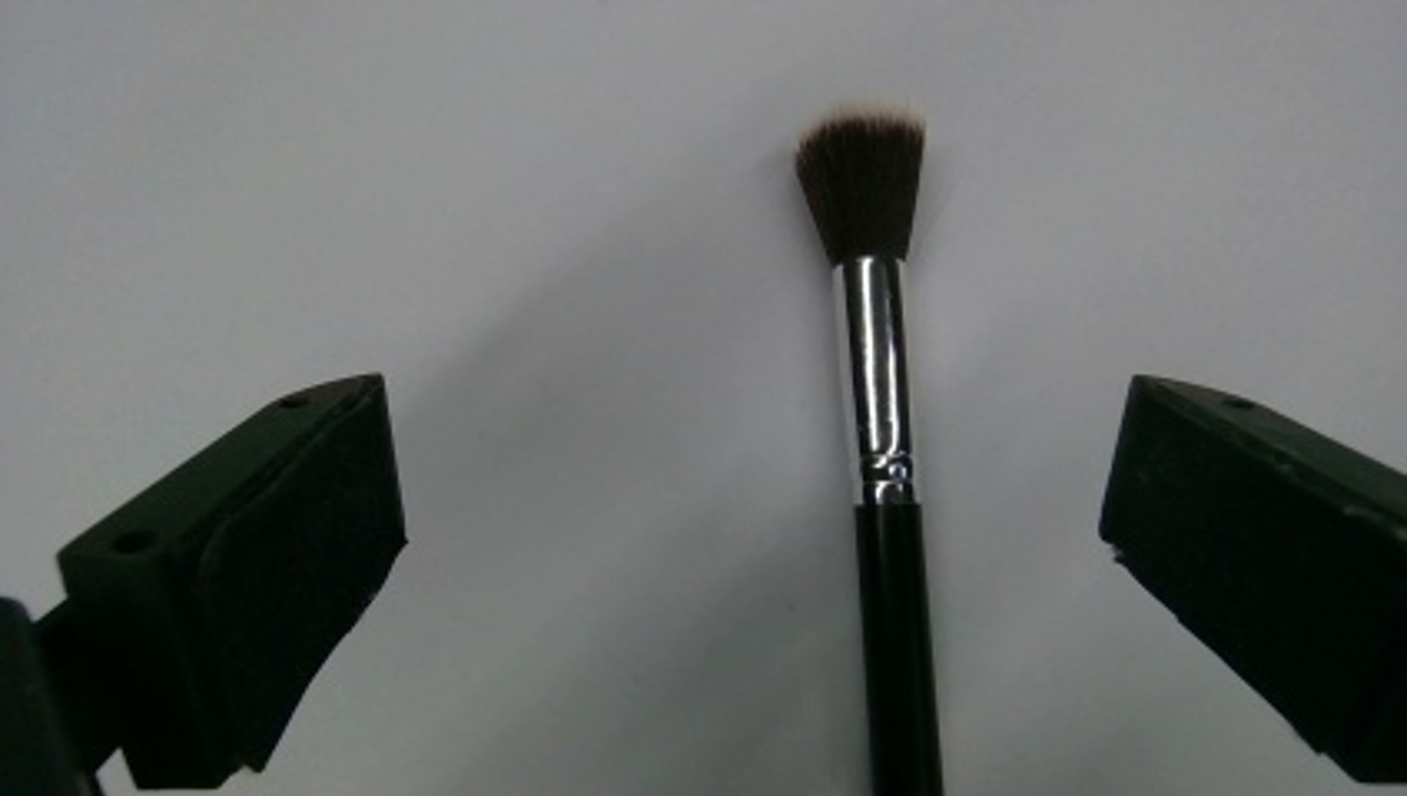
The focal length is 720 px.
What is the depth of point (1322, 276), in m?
0.139
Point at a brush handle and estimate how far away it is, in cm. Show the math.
Location: (887, 545)
Edges: (867, 652), (930, 648)
Size in the image = √((930 - 867)² + (652 - 648)²) = 63 px
Physical size ≈ 1.1 cm
Depth = focal length × physical size / size in the image = 720 × 1.1 / 63 = 12.6 cm
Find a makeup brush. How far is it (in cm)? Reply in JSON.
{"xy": [861, 150], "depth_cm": 13.8}
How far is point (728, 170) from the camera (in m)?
0.156
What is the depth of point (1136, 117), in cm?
14.9
